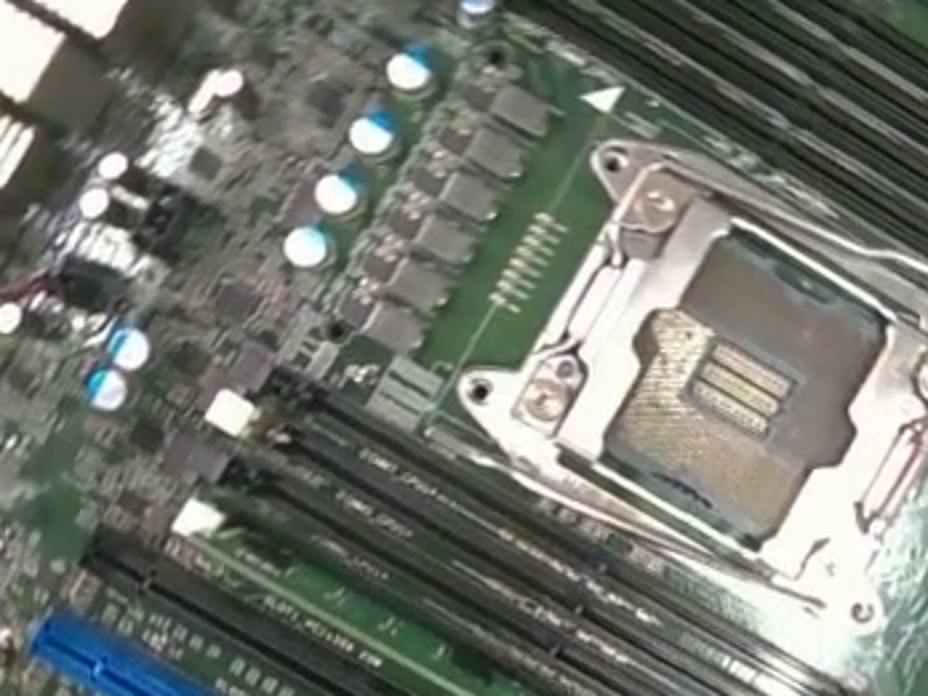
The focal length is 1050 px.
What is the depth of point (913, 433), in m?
0.222
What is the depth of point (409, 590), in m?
0.224
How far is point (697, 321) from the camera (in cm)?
22.1
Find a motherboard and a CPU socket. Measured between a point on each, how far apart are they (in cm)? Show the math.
Motherboard: pixel (572, 313), depth ≈ 22.1 cm
CPU socket: pixel (740, 393), depth ≈ 22.3 cm
Gap across the image ≈ 3.9 cm
Depth gap = 22.3 - 22.1 = 0.2 cm
Total distance = √(gap across the image² + depth gap²) = √(3.9² + 0.2²) = 3.9 cm
